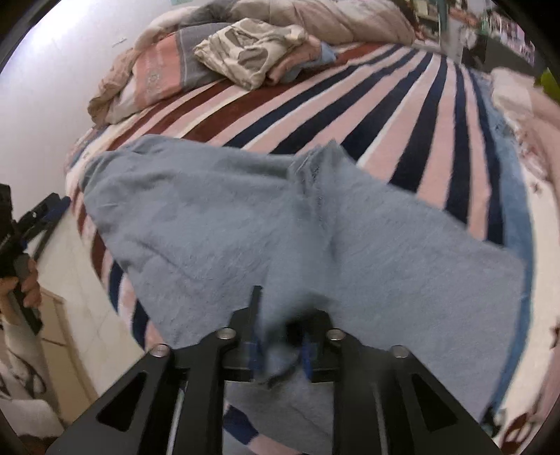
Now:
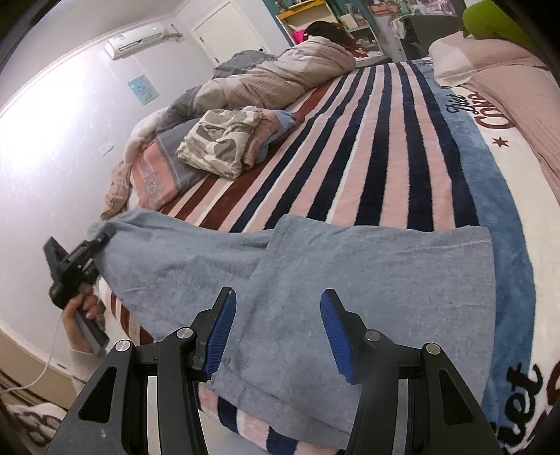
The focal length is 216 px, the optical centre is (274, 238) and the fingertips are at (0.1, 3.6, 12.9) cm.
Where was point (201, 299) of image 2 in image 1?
[183, 217]
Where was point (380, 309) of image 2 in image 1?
[419, 303]
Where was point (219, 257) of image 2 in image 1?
[221, 174]
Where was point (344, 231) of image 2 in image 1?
[393, 192]
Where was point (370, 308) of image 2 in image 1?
[409, 298]
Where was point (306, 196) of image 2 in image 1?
[336, 131]
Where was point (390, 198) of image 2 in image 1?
[430, 176]
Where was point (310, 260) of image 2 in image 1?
[349, 209]
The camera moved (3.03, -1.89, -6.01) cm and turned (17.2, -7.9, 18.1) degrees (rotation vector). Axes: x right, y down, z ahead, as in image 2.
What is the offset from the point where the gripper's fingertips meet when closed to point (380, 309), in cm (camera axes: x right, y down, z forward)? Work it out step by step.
Match in image 1: (419, 303)
Lens distortion: too large to triangulate
Estimated depth ≈ 15.8 cm
Right of the camera ≈ 8.8 cm
Down from the camera ≈ 6.0 cm
Offset = (right, down, depth) - fingertips = (8.8, 6.0, 15.8) - (0.1, 3.6, 12.9) = (8.7, 2.4, 2.9) cm
Would the fingertips close on that exact spot? no
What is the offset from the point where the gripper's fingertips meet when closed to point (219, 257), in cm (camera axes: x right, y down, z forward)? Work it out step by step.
Match in image 1: (221, 174)
Lens distortion: too large to triangulate
Estimated depth ≈ 26.2 cm
Right of the camera ≈ -6.9 cm
Down from the camera ≈ 2.3 cm
Offset = (right, down, depth) - fingertips = (-6.9, 2.3, 26.2) - (0.1, 3.6, 12.9) = (-7.0, -1.3, 13.3) cm
Would the fingertips close on that exact spot? no
